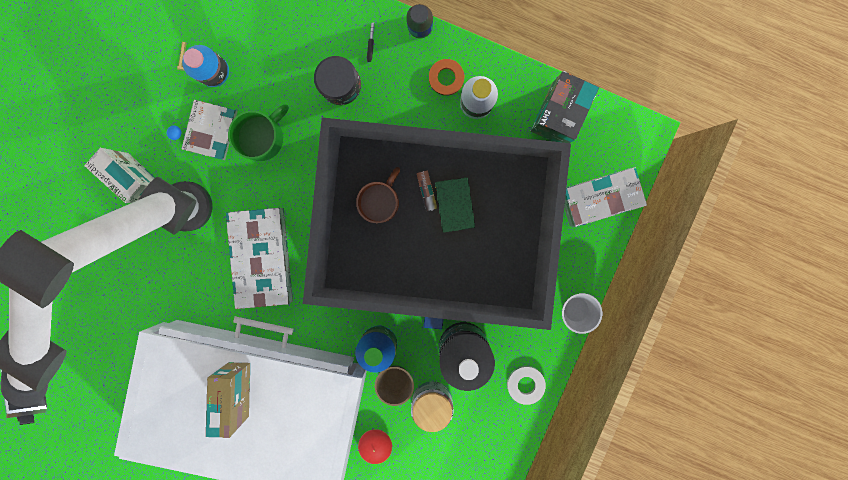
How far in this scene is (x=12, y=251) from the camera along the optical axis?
4.452ft

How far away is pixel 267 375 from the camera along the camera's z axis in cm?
187.5

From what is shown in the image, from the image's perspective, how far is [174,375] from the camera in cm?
187.6

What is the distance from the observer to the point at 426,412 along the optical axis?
75.68 inches

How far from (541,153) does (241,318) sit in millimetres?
586

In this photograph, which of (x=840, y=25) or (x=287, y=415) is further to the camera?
(x=840, y=25)

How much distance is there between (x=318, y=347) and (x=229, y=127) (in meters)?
0.42

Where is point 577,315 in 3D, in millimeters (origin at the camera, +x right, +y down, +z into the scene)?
(275, 135, 2033)

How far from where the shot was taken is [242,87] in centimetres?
203.3

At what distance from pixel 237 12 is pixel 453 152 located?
46.0 cm

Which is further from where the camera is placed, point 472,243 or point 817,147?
point 817,147

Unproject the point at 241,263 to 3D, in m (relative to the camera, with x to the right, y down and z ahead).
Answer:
(-0.317, 0.041, 1.975)

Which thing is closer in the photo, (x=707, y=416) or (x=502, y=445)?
(x=502, y=445)

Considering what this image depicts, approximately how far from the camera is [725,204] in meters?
2.77

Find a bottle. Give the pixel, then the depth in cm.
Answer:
[478, 97], 180.8 cm

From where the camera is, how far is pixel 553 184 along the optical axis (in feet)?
6.19

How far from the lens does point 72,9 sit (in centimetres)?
203.2

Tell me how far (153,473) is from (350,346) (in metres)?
0.42
